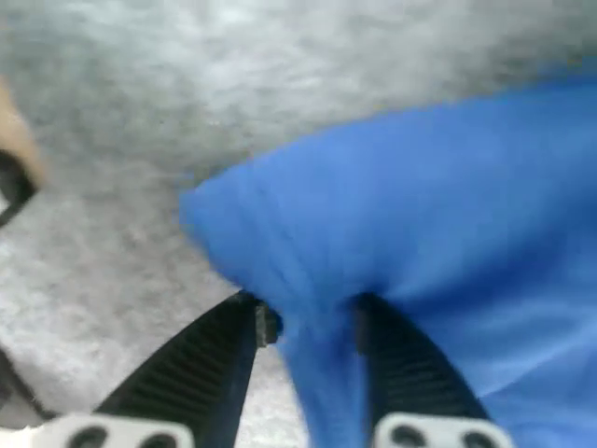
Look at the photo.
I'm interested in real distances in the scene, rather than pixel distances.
Operator: how far apart pixel (x=477, y=241) and pixel (x=35, y=287)
Robot: 0.135 metres
Operator: I need to know: is pixel (x=480, y=245) nearer the camera than pixel (x=35, y=287) is? Reply YES or NO.
Robot: YES
Operator: Of pixel (x=358, y=31) and pixel (x=470, y=257), which is a longer way from the camera?
Robot: pixel (x=470, y=257)
Operator: Measure pixel (x=480, y=245) to pixel (x=470, y=257), straight line.
Robot: 0.004 metres
Operator: what is distance of pixel (x=98, y=105) to the camera
Robot: 0.089 metres
Operator: Give me the direct distance from pixel (x=22, y=137) to pixel (x=358, y=31).
Robot: 0.081 metres
